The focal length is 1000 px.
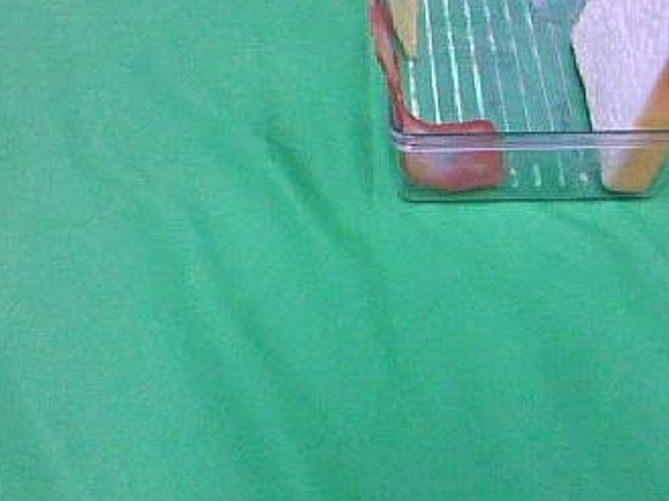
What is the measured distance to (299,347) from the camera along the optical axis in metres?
0.41

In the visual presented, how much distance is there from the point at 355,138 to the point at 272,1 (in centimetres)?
11.1

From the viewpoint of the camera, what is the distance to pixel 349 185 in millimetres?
462

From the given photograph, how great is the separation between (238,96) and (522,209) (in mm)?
152

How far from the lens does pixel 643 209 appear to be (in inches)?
17.85

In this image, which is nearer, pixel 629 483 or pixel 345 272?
pixel 629 483

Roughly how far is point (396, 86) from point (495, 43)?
8.6 centimetres

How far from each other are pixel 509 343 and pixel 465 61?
0.553 feet

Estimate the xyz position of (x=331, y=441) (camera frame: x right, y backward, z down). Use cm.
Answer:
(-0.1, -38.7, 7.2)

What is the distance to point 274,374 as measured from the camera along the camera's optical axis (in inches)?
15.91

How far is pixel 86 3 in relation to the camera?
53.8 centimetres

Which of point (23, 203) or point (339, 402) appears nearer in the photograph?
point (339, 402)

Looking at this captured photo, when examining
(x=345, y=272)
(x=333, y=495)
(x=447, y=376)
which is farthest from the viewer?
(x=345, y=272)

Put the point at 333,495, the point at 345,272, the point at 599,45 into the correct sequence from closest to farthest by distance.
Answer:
the point at 333,495, the point at 345,272, the point at 599,45

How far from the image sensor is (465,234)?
44.6 centimetres

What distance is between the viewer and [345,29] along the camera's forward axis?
1.727 ft

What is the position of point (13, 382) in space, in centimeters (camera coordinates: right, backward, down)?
(-12.6, -40.3, 5.2)

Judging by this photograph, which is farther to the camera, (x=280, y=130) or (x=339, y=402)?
(x=280, y=130)

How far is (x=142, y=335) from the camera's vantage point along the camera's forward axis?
0.41 metres

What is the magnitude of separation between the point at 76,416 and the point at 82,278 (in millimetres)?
65

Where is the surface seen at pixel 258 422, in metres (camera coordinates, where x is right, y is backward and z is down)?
(-0.029, -0.392, 0.066)

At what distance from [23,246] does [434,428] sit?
19.5 cm

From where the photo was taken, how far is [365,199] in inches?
18.00
